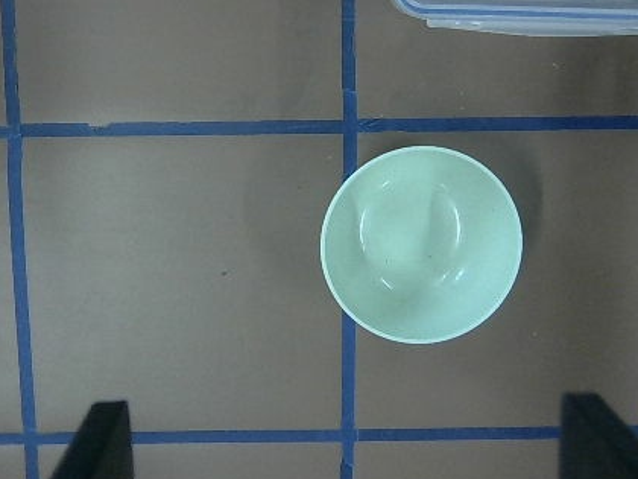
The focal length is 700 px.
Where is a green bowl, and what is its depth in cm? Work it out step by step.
Location: (423, 230)
Opposite edges: (321, 244), (521, 244)
Size in pixels = 521 − 321 = 200 px
Physical size ≈ 13.4 cm
Depth = focal length × physical size ÷ size in pixels = 700 × 13.4 ÷ 200 = 46.9 cm
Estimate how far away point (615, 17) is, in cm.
43.0
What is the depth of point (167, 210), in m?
0.520
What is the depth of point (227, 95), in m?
0.511
